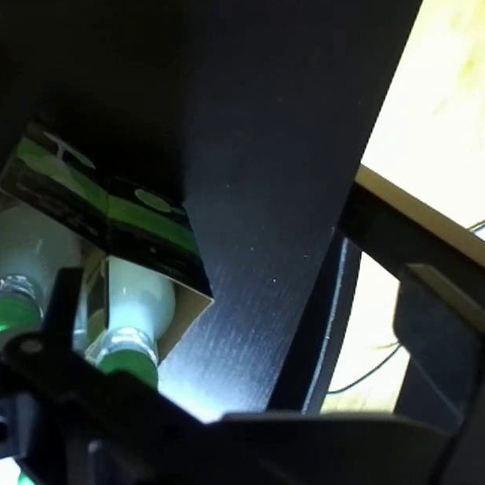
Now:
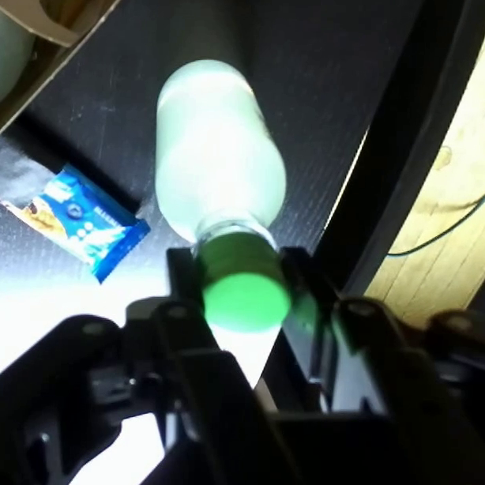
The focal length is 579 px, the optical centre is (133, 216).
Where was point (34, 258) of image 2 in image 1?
hidden
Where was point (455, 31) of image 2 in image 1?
[328, 321]
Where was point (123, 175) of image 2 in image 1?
hidden
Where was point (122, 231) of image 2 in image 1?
hidden
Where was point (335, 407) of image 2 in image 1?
on the gripper
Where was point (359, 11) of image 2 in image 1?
[263, 318]
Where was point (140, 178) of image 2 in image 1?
hidden
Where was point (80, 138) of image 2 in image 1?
hidden
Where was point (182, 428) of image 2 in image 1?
on the gripper
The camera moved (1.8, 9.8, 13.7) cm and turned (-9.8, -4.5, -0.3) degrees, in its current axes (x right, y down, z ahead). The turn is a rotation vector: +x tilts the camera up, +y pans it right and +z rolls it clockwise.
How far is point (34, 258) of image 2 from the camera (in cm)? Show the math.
In image 1: hidden, so can't triangulate
Estimated depth ≈ 36.1 cm
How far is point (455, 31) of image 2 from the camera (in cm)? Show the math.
In image 1: (328, 321)
Lens distortion: small
Without the rotation = (328, 321) rotated by (9.8, 4.5, 0.3) degrees = (376, 224)
Shift in y = 224 - 31 = 193 px
Pixels from centre = 224 - 216 = 8 px
Depth = (focal length × move down - pixels from centre × move ahead) / shift = (579 × 9.8 - 8 × 13.7) / 193 = (5674.2 - 109.6) / 193 = 5564.6 / 193 = 28.8 cm
